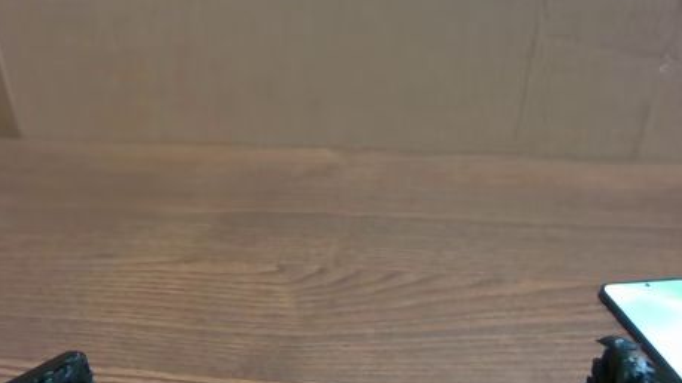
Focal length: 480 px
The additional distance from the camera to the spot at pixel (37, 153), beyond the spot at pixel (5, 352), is 299 mm.
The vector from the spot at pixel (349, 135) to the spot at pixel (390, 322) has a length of 318 mm.
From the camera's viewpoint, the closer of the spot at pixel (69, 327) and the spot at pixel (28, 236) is the spot at pixel (69, 327).
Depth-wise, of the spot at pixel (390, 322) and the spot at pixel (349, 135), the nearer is the spot at pixel (390, 322).
